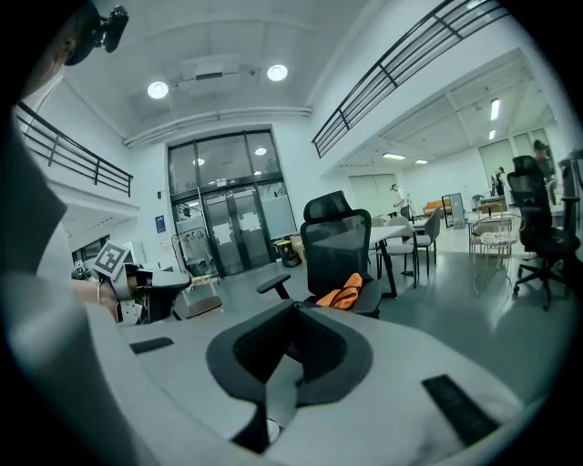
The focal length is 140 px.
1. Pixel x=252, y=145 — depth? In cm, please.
408
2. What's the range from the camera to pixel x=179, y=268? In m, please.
3.02
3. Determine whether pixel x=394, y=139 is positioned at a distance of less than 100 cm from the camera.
no
